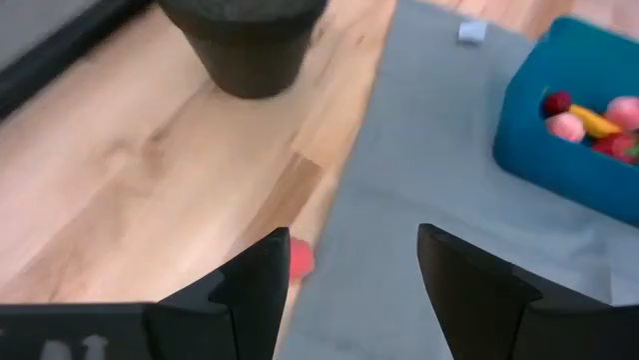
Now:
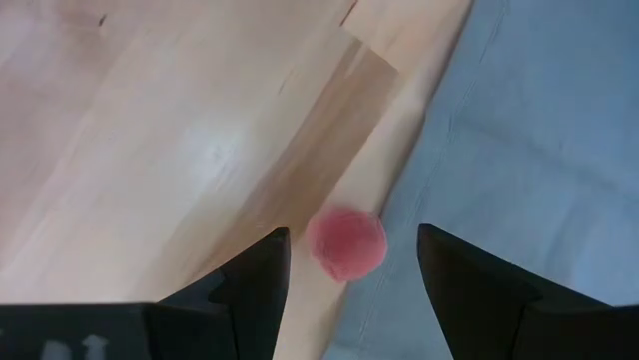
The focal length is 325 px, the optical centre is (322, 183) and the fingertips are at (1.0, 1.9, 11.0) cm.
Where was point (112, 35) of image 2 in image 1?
[167, 160]
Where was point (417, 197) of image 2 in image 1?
[337, 233]
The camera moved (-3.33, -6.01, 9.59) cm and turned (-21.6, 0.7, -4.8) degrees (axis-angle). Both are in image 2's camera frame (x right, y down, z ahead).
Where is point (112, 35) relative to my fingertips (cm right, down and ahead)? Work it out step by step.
Same point in image 1: (167, 160)
Lens distortion: small
Without the rotation = (167, 160) rotated by (21.6, -0.7, 4.8) degrees = (152, 11)
Parallax in x = 152 − 112 = 40 px
Pixels from centre = 152 − 322 = -170 px
Depth = (focal length × move right − pixels from centre × move ahead) ÷ parallax = (325 × (-3.33) − (-170) × 9.59) ÷ 40 = (-1082.25 − (-1630.3)) ÷ 40 = 548.05 ÷ 40 = 13.7 cm
Right of the camera ≈ -9.0 cm
Down from the camera ≈ -6.4 cm
From the fingertips = (right, down, depth) − fingertips = (-9.0, -6.4, 13.7) − (1.0, 1.9, 11.0) = (-10.0, -8.3, 2.7) cm
Would the fingertips close on that exact spot? no
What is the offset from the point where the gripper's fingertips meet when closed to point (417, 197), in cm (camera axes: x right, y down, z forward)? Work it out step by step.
Same point in image 1: (337, 233)
Lens distortion: small
Without the rotation = (337, 233) rotated by (21.6, -0.7, 4.8) degrees = (334, 110)
Parallax in y = 110 − 197 = -87 px
Pixels from centre = 110 − 183 = -73 px
Depth = (focal length × move down − pixels from centre × move ahead) ÷ parallax = (325 × (-6.01) − (-73) × 9.59) ÷ (-87) = (-1953.25 − (-700.07)) ÷ (-87) = -1253.18 ÷ (-87) = 14.4 cm
Right of the camera = (x − centre x) × depth ÷ focal length = (417 − 322) × 14.4 ÷ 325 = 4.2 cm
Down from the camera = (y − centre y) × depth ÷ focal length = (197 − 183) × 14.4 ÷ 325 = 0.6 cm
From the fingertips = (right, down, depth) − fingertips = (4.2, 0.6, 14.4) − (1.0, 1.9, 11.0) = (3.2, -1.3, 3.4) cm
Would the fingertips close on that exact spot? no
